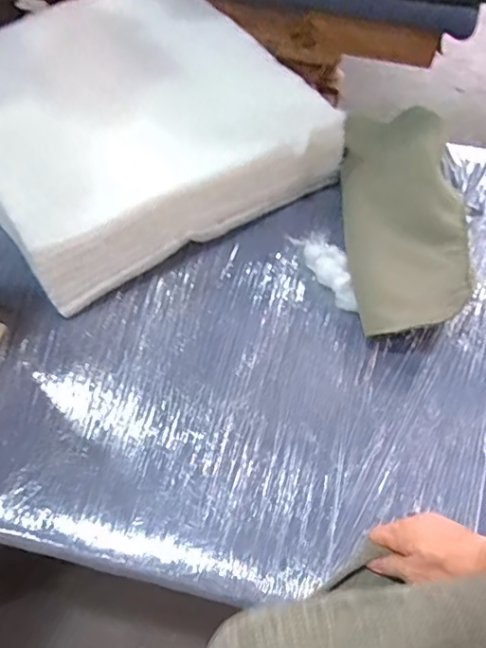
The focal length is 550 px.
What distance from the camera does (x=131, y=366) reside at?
2.543 feet

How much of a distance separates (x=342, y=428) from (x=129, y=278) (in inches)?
15.34

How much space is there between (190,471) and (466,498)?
35.1cm

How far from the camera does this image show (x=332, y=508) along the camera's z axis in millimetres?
666

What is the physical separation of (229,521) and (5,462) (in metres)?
0.297

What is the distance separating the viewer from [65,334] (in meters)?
0.800

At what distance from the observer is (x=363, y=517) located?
65.6 centimetres

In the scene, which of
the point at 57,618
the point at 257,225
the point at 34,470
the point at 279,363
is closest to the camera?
the point at 34,470

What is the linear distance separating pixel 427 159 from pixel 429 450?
504 millimetres

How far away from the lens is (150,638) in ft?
3.525

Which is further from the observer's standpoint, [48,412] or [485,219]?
[485,219]

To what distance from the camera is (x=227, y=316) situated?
847 millimetres

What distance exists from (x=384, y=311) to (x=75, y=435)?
1.520ft

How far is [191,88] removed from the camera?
3.259 feet

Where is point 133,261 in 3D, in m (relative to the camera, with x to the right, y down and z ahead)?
(-0.164, -0.089, 0.842)

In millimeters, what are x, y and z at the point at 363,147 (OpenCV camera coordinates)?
(198, -284, 959)

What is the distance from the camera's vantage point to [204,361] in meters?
0.799

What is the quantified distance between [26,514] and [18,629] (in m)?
0.610

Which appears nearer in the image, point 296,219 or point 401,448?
point 401,448

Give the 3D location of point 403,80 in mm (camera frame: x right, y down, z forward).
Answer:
(606, -906, 2251)

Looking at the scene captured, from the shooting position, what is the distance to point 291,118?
92.3 cm

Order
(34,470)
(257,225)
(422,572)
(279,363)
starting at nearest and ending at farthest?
(422,572) < (34,470) < (279,363) < (257,225)

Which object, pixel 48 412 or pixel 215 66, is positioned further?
pixel 215 66
